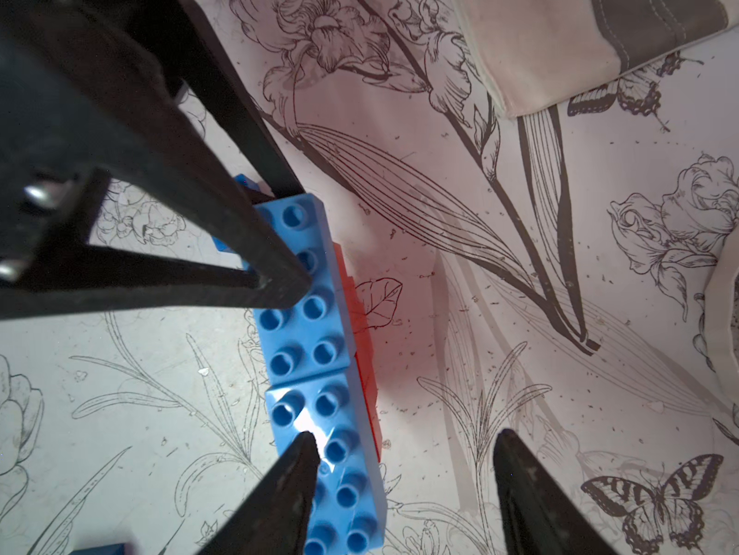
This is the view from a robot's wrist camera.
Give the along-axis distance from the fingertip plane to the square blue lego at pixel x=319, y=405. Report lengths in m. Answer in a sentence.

In the gripper's forward direction, the gap from the tips to the square blue lego at pixel x=319, y=405 measures 0.017 metres.

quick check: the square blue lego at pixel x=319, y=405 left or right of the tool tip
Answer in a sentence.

Horizontally, the square blue lego at pixel x=319, y=405 is offset from the gripper to the left.

